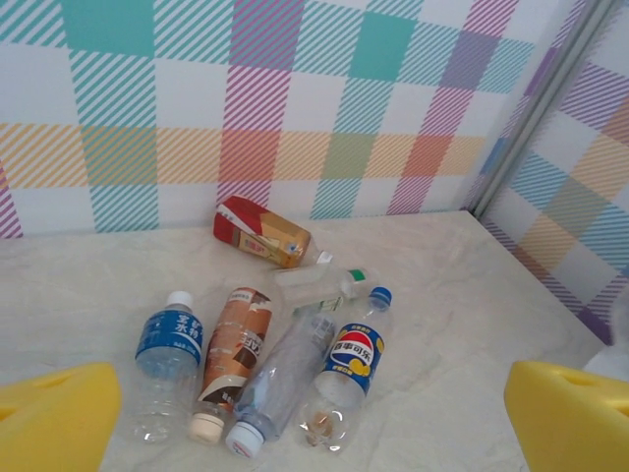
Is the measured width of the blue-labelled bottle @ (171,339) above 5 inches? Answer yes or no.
No.
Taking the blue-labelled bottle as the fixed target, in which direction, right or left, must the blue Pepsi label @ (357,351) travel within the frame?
left
